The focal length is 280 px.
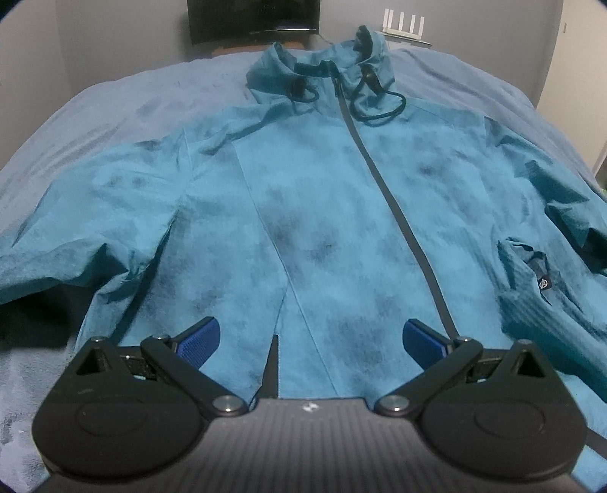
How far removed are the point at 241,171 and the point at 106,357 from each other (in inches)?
14.08

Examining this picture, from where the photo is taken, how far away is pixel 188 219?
32.2 cm

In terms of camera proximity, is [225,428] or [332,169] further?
[332,169]

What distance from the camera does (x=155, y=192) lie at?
312 mm

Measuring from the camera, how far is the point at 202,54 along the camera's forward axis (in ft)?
5.08

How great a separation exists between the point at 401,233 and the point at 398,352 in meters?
0.17

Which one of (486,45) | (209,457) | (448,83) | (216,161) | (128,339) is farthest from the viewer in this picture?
(486,45)

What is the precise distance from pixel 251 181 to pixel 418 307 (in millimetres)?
274

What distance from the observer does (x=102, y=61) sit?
1362mm

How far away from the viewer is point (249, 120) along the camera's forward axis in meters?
0.43

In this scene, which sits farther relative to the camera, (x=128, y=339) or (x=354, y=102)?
(x=354, y=102)

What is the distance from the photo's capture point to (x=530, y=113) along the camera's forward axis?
593 millimetres

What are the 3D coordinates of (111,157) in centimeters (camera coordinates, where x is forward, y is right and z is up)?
(33.9, -29.7, 14.2)

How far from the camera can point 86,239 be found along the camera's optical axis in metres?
0.18

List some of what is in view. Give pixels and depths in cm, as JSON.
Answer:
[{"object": "jacket", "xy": [323, 212], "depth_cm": 36.6}]

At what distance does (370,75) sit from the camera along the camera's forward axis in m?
0.49

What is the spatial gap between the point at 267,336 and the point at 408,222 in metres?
0.24

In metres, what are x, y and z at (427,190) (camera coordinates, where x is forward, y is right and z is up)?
(0.406, 0.188, 0.094)
